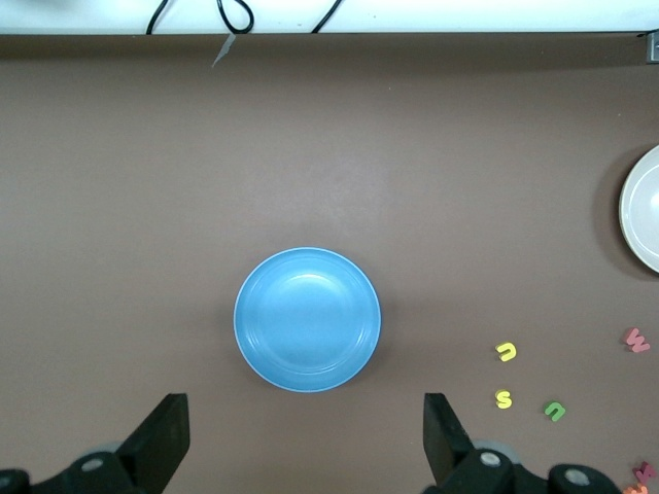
Find the depth of point column 486, row 364. [cm] 56.9 cm.
What's the depth to point column 286, row 107 (cm)? 55.7 cm.
I want to know how far point column 486, row 112 is from the camera. [cm] 56.0 cm.
